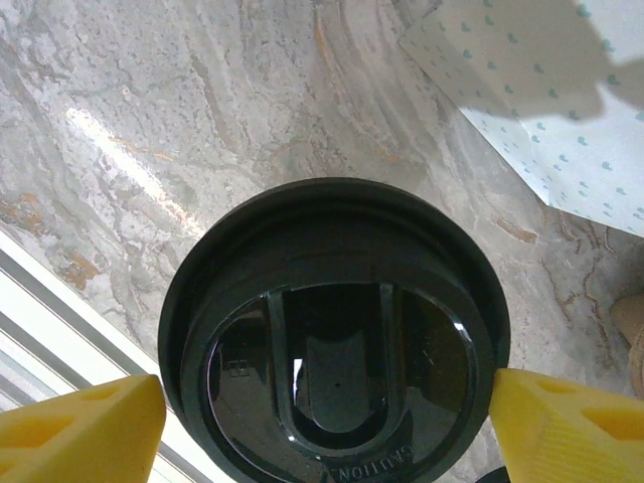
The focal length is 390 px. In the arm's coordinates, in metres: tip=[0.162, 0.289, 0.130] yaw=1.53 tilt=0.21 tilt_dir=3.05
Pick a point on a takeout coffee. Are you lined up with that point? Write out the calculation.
Takeout coffee: pixel (337, 332)
Spot straight below the gripper: (327, 390)
Offset right in the picture ≈ 0.002 m
Offset up in the picture ≈ 0.018 m
Picture right, in the arm's axes = (cos(yaw), sin(yaw)) = (cos(1.53), sin(1.53)) = (0.041, 0.999)
Picture up, in the arm's axes = (-sin(yaw), cos(yaw)) = (-0.999, 0.041)
Move = offset right × picture right + offset up × picture up = 0.002 × (0.041, 0.999) + 0.018 × (-0.999, 0.041) = (-0.018, 0.003) m
Target = tip + move = (0.162, 0.289) + (-0.018, 0.003) = (0.144, 0.292) m
Length of the move = √((-0.018)² + 0.003²) = 0.018 m
Lined up (within 0.02 m)? 0.018 < 0.02, so yes
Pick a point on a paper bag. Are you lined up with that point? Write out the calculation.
Paper bag: pixel (523, 91)
Spot straight below the gripper: (327, 390)
Offset right in the picture ≈ 0.064 m
Offset up in the picture ≈ 0.074 m
Picture right, in the arm's axes = (cos(yaw), sin(yaw)) = (cos(1.53), sin(1.53)) = (0.041, 0.999)
Picture up, in the arm's axes = (-sin(yaw), cos(yaw)) = (-0.999, 0.041)
Move = offset right × picture right + offset up × picture up = 0.064 × (0.041, 0.999) + 0.074 × (-0.999, 0.041) = (-0.071, 0.067) m
Target = tip + move = (0.162, 0.289) + (-0.071, 0.067) = (0.091, 0.356) m
Length of the move = √((-0.071)² + 0.067²) = 0.098 m
Lined up (within 0.02 m)? 0.098 ≥ 0.02, so no
